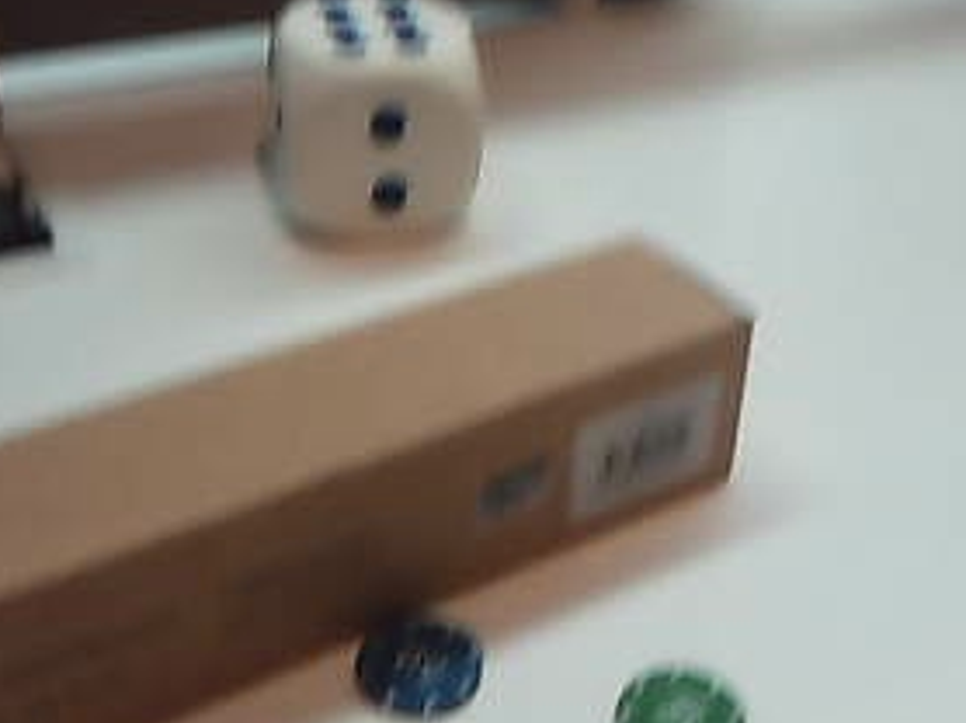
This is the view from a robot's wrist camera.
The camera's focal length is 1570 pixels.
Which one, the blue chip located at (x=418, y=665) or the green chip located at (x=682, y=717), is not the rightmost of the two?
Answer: the blue chip
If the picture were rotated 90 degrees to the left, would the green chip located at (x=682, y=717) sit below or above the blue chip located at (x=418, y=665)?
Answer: above
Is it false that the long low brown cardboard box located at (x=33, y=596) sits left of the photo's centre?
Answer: no
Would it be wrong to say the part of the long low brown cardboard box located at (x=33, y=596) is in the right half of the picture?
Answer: yes
